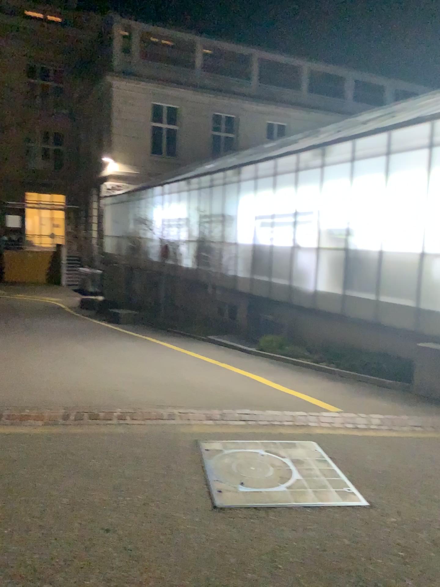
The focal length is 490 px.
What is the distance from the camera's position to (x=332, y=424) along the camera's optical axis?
15.9 ft

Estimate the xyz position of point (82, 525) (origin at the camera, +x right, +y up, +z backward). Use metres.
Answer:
(-0.82, -1.43, -2.93)

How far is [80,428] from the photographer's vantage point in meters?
4.35

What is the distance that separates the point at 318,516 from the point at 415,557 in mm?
608

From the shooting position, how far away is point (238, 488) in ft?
11.3

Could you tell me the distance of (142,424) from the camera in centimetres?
455

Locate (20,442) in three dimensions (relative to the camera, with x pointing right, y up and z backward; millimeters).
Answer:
(-1637, -1282, -4012)

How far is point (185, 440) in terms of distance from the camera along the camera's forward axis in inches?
168

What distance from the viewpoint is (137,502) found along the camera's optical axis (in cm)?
321

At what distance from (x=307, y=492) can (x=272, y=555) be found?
777mm

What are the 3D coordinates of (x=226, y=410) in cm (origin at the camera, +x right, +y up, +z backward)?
(8, -126, -498)

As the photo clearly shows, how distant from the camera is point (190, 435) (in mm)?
4379

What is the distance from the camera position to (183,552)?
2723 mm

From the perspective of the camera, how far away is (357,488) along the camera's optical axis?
3586 mm
